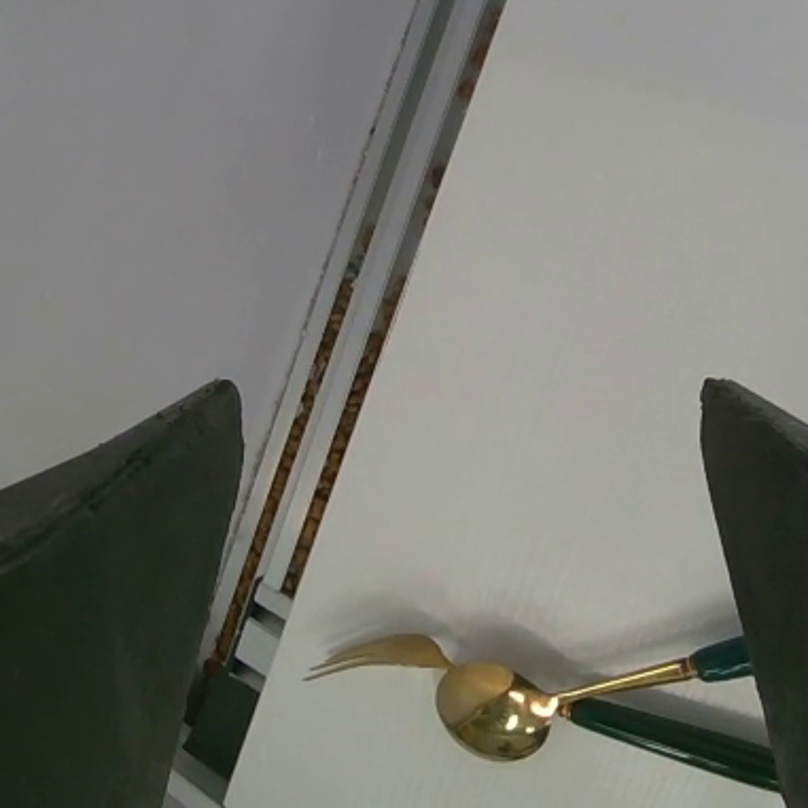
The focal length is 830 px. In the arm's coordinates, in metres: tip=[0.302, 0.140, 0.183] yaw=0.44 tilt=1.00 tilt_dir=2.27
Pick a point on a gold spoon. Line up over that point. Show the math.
Gold spoon: at (490, 707)
Spot straight below the gripper: (647, 382)
Gap right in the picture ≈ -0.060 m
Gap up in the picture ≈ -0.123 m
Picture right, in the arm's axes = (cos(yaw), sin(yaw)) = (cos(0.44), sin(0.44)) = (0.905, 0.426)
Picture up, in the arm's axes = (-sin(yaw), cos(yaw)) = (-0.426, 0.905)
Move = gap right × picture right + gap up × picture up = -0.060 × (0.905, 0.426) + (-0.123) × (-0.426, 0.905) = (-0.002, -0.137) m
Target = tip + move = (0.302, 0.140) + (-0.002, -0.137) = (0.300, 0.003) m
Length of the move = √((-0.002)² + (-0.137)²) = 0.137 m
Lined up before the move (within 0.02 m)? 0.137 ≥ 0.02, so no
